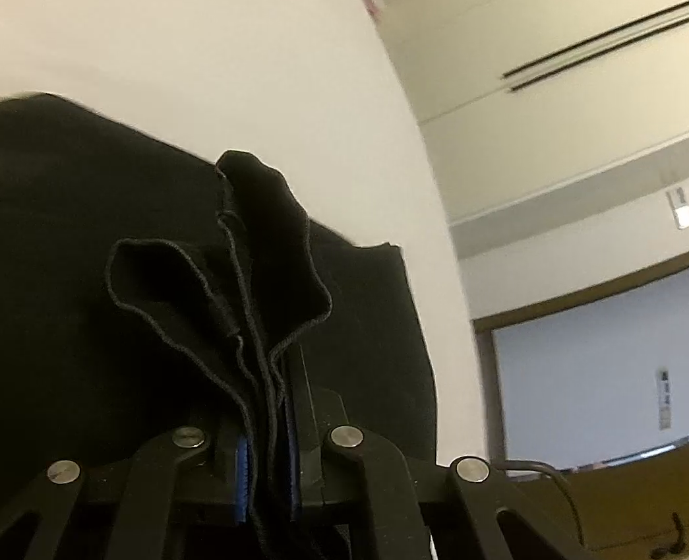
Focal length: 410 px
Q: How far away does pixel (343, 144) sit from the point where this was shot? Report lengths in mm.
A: approx. 440 millimetres
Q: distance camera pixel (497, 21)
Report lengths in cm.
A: approx. 143.2 centimetres
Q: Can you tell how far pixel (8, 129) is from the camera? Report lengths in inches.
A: approx. 4.2 inches
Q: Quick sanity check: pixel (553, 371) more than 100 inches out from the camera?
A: no
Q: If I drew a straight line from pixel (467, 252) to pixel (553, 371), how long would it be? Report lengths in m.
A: approx. 0.753 metres
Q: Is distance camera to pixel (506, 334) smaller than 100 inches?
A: yes
